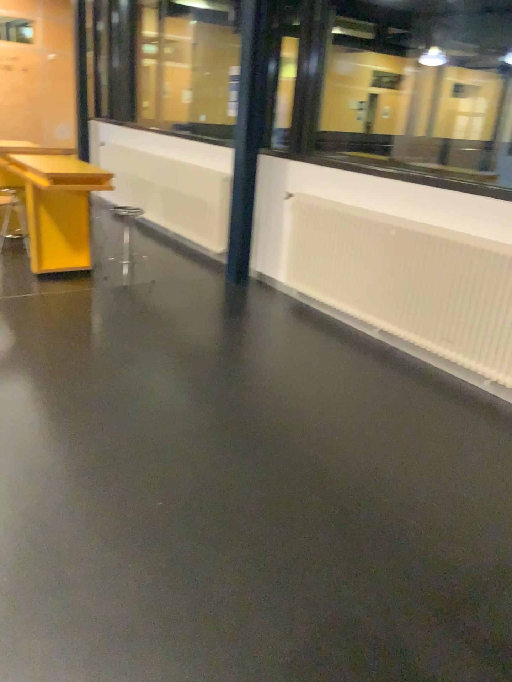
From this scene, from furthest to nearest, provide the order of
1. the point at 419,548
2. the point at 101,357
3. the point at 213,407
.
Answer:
the point at 101,357
the point at 213,407
the point at 419,548

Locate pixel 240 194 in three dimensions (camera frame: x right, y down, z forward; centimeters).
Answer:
(-12, -116, 472)

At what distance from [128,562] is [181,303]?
8.64 feet

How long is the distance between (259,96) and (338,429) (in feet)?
9.81

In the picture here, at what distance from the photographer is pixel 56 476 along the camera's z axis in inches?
88.6

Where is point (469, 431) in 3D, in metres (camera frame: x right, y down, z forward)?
(1.09, 0.50, 2.88)

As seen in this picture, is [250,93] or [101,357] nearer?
[101,357]

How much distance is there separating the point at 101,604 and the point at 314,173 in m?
3.56

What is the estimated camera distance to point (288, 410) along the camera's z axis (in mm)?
2924

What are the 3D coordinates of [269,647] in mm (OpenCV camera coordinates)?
(41, 903, 1631)

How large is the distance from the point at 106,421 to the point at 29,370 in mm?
690

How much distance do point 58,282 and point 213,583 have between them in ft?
10.9

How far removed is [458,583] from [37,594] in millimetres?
1368

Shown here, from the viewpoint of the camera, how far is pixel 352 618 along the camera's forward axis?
1.75m

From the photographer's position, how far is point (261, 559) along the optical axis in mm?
1938

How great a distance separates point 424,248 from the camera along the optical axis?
352 cm

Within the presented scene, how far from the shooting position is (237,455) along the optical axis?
251cm

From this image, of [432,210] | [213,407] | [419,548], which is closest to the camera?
[419,548]

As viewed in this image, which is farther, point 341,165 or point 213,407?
point 341,165

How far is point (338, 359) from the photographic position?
11.7 feet

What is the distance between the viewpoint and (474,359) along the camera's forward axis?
3.32 m

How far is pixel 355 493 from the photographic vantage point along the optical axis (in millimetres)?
2330

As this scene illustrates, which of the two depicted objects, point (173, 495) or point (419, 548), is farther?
point (173, 495)
